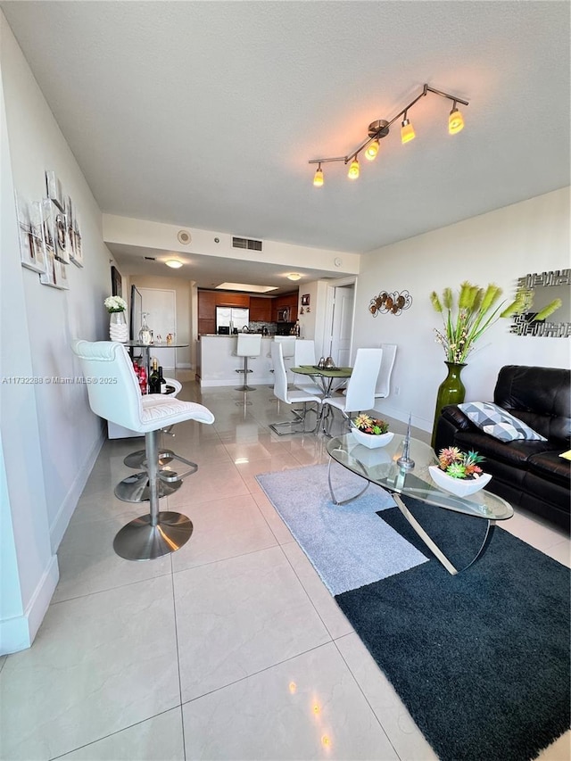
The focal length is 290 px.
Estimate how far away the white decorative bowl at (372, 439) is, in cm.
211.9
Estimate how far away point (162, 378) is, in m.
2.900
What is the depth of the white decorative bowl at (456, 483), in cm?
151.6
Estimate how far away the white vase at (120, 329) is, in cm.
296.5
